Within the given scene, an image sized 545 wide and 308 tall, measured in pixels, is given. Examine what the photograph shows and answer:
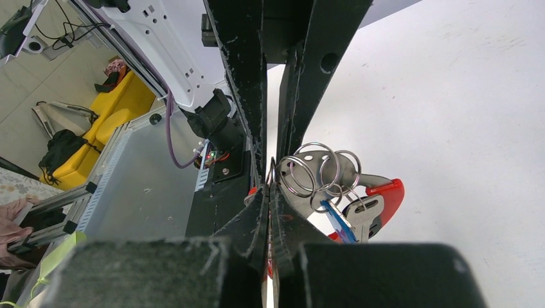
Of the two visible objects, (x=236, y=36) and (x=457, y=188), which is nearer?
(x=236, y=36)

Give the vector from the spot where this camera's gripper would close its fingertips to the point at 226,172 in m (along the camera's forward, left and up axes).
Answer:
(0.411, 0.092, -0.015)

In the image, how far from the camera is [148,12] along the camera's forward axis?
38.3 cm

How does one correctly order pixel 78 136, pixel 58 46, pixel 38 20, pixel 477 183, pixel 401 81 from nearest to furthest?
pixel 477 183, pixel 401 81, pixel 38 20, pixel 58 46, pixel 78 136

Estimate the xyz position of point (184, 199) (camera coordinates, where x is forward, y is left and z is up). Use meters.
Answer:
(0.577, 0.183, -0.089)

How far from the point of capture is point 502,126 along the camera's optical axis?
1.222 ft

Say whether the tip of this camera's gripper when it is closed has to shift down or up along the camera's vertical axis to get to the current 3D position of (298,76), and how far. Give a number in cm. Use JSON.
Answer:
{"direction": "up", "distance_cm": 5.3}

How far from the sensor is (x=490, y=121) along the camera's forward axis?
38.5cm

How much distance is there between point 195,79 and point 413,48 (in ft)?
1.42

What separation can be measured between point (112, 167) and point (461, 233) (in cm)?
86.3

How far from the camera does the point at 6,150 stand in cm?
210.6

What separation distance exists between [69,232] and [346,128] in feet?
2.34

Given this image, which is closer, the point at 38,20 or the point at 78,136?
the point at 38,20

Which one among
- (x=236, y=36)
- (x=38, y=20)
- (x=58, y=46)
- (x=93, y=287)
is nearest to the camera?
(x=93, y=287)

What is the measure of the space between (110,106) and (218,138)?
2442 mm

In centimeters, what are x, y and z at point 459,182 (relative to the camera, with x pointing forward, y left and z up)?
(35.1, -23.9, -3.3)

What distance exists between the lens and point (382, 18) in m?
0.69

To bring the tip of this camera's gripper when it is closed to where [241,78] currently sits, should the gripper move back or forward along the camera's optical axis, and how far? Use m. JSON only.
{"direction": "back", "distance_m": 0.029}

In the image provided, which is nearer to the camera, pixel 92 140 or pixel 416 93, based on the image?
pixel 416 93

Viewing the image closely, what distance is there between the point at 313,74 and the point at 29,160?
9.481 feet

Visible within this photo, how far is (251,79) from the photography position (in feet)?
0.40

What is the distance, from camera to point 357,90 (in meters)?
0.55

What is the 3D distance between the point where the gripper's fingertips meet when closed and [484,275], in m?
0.28

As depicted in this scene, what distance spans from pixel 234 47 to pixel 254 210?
6.4 cm

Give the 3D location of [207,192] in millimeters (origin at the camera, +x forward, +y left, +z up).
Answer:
(552, 130, -72)

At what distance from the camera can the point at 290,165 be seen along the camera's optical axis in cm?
14.4

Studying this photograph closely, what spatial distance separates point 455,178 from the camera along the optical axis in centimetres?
35.7
